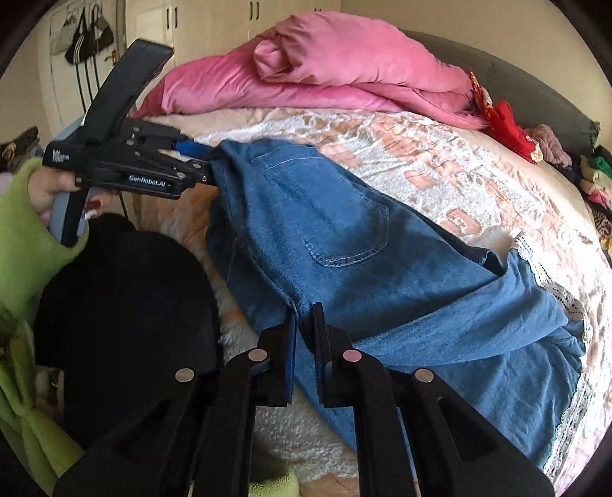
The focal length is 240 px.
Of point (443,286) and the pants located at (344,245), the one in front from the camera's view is point (443,286).
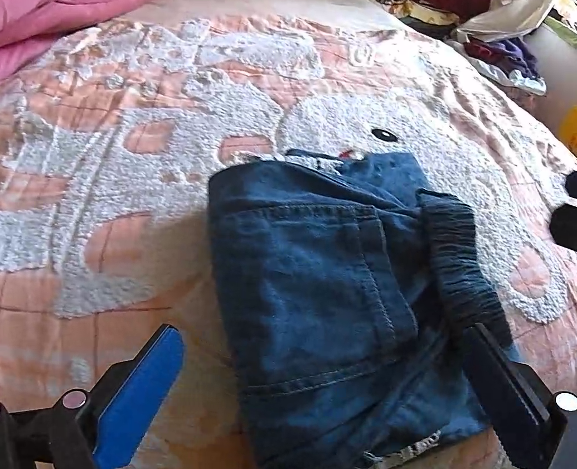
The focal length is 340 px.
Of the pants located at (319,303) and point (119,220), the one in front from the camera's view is the pants located at (319,303).
